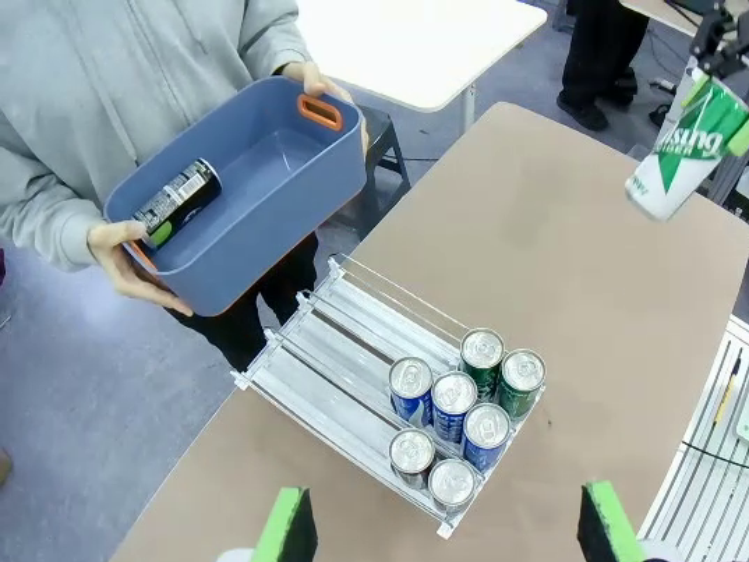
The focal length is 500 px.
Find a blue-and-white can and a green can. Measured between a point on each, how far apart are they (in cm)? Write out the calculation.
Blue-and-white can: pixel (410, 373), depth: about 56.8 cm
Green can: pixel (522, 380), depth: about 56.4 cm
Difference across the image: about 12.7 cm
Depth difference = 56.8 - 56.4 = 0.4 cm
Straight-line distance = sqrt(difference across the image^2 + depth difference^2) = sqrt(12.7^2 + 0.4^2) = 12.7 cm
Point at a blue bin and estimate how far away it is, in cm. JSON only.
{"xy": [283, 149], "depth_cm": 64.1}
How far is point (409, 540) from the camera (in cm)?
61.8
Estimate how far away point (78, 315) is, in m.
1.743
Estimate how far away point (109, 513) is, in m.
1.402
